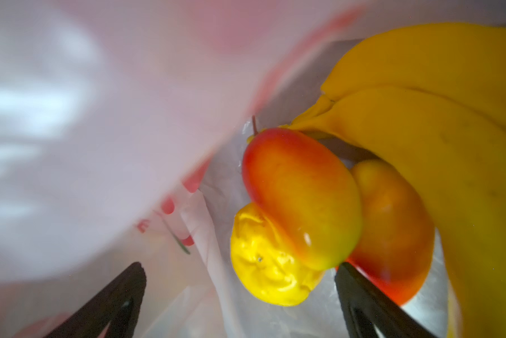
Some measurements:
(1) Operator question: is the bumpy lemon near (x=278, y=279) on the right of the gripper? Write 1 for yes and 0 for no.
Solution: 1
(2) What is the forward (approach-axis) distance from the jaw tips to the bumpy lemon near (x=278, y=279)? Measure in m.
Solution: 0.011 m along the approach axis.
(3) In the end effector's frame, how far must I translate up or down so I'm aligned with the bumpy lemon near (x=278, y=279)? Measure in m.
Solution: It's 0.021 m down in the gripper's frame.
